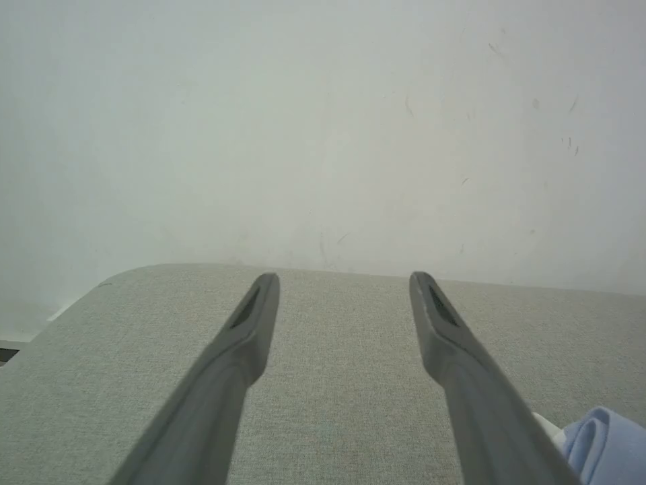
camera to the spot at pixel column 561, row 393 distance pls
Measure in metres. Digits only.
0.273
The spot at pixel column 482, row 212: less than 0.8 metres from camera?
yes
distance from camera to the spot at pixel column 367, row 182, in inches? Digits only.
22.7
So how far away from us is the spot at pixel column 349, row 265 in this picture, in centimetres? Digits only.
66.0
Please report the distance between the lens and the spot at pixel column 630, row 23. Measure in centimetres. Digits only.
41.9
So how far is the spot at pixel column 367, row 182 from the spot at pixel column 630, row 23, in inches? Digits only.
18.2
